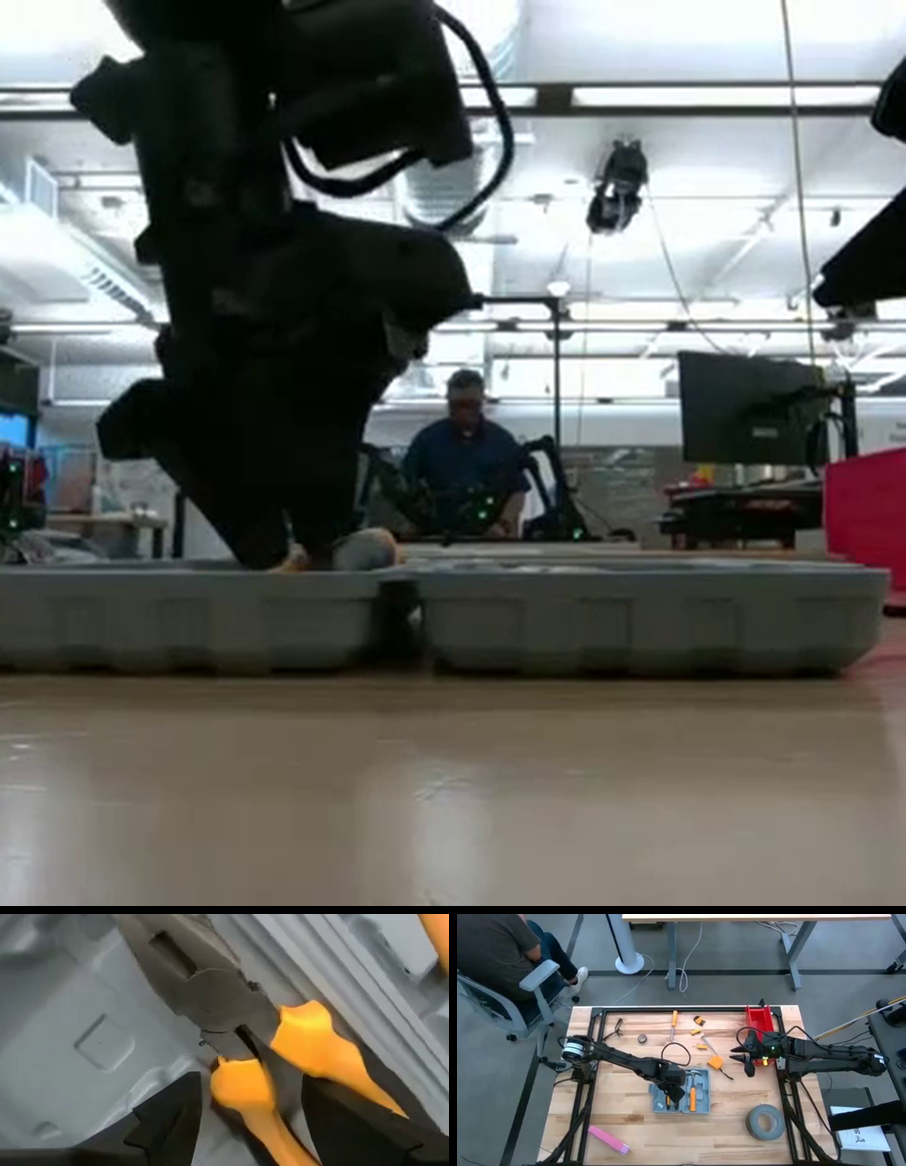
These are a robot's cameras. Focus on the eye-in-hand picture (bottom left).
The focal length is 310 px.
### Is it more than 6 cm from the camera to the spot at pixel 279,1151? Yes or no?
yes

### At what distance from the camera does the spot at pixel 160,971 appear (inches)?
The camera is 3.5 in from the spot at pixel 160,971.

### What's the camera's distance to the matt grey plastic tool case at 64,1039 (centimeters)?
Roughly 10.4 cm from the viewpoint.

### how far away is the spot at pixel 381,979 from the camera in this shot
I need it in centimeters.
Approximately 10.2 cm.

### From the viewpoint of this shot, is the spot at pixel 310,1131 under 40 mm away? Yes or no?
no

